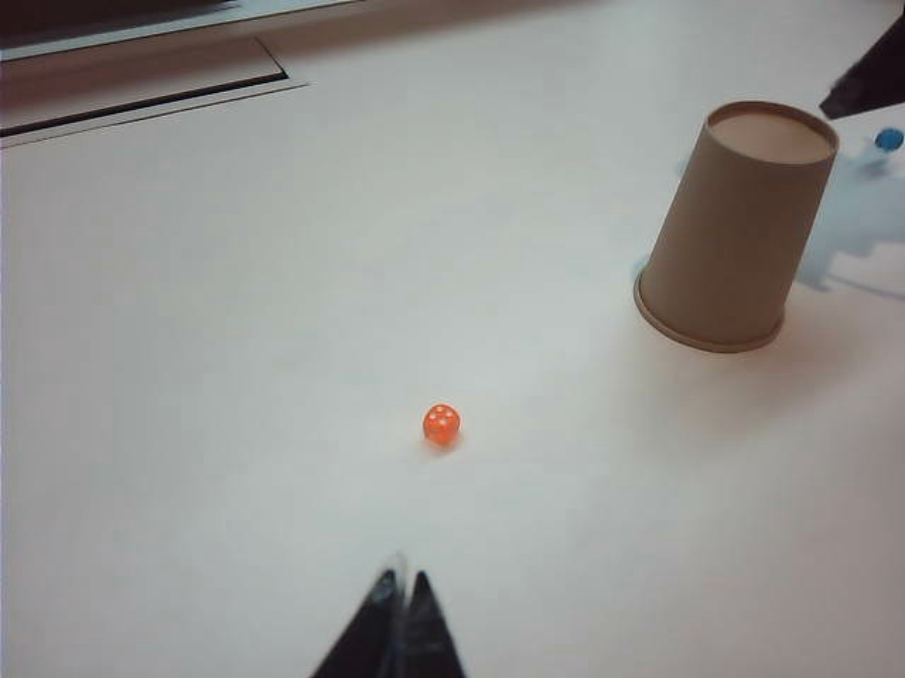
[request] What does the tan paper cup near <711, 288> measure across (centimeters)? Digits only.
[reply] 5.7
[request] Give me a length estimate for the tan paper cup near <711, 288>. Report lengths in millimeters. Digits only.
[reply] 110
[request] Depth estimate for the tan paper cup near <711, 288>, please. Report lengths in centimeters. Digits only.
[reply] 28.3
